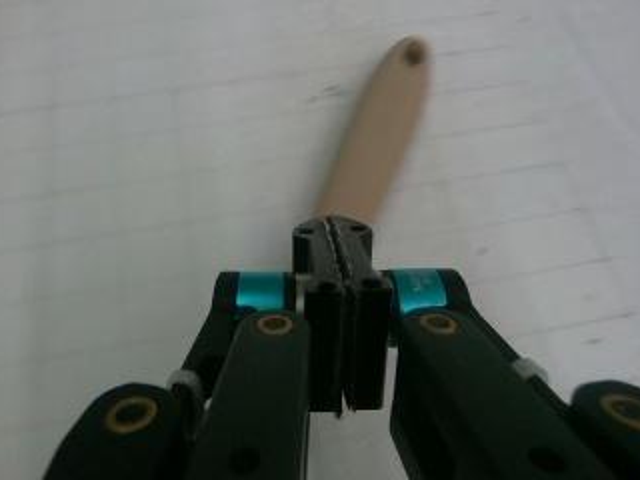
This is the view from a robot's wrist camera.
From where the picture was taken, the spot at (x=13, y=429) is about 121 millimetres away.
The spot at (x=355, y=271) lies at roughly 80 millimetres from the camera.
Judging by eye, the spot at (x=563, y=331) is 148 millimetres from the camera.
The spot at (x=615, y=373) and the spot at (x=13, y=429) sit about 186 millimetres from each other.
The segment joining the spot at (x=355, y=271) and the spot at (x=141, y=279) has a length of 90 millimetres.
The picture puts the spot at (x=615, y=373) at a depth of 144 millimetres.
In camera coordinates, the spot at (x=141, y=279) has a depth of 141 millimetres.
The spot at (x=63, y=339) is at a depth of 132 millimetres.
